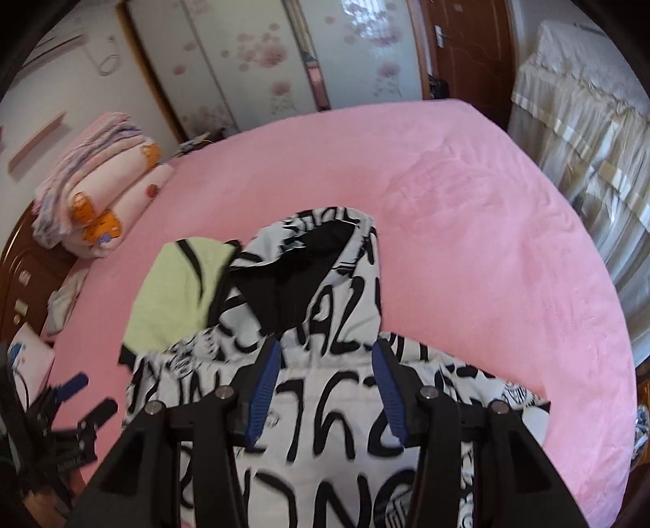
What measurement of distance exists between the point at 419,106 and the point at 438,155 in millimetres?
487

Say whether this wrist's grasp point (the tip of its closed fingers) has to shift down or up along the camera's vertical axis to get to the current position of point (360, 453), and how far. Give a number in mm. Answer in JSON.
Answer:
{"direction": "down", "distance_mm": 162}

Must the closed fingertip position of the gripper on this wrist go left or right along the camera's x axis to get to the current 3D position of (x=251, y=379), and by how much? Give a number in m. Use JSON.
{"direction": "left", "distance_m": 0.028}

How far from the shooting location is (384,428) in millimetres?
243

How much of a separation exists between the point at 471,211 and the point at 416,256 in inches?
6.61

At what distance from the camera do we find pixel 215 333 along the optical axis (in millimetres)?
339

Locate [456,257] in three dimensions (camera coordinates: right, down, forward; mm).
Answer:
(212, -37, 366)

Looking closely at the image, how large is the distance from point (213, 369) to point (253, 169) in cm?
68.9

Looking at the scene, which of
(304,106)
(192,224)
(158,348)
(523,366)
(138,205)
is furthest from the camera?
(304,106)

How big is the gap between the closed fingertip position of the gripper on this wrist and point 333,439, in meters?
0.188

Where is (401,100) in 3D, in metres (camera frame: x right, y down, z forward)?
(0.530, -1.274, 1.368)

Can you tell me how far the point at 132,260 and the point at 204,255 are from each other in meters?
0.482

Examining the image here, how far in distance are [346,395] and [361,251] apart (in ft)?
0.671

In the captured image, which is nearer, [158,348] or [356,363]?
[356,363]

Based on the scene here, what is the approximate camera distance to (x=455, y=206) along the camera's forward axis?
17.03 inches

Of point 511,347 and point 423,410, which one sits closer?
point 423,410

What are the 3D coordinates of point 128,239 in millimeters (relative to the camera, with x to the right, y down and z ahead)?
(-831, -171, 794)

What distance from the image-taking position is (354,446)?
0.780ft

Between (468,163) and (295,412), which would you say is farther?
(468,163)

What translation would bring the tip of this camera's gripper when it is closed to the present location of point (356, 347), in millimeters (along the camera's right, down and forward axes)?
(36, 48, 171)

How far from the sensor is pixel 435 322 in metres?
0.316

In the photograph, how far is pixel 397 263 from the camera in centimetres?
39.0

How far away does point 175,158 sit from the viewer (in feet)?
4.155

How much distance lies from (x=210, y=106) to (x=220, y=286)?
1.982 m

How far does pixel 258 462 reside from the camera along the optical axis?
0.232 m

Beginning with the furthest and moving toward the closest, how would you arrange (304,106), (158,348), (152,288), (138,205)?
(304,106) → (138,205) → (152,288) → (158,348)

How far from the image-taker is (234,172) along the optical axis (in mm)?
808
